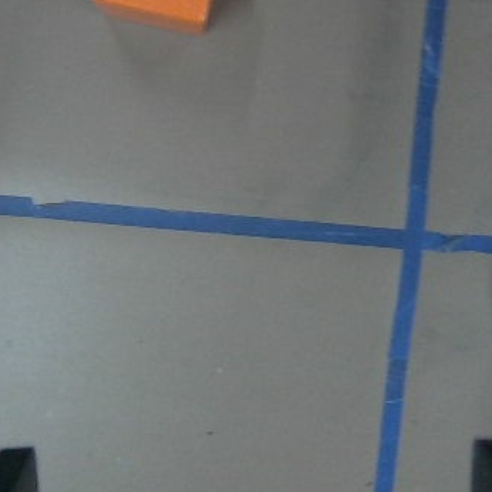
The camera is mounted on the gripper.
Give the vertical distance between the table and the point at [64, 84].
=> 0.0 centimeters
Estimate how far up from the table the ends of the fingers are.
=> 19.5 centimeters
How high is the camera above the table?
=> 34.7 centimeters
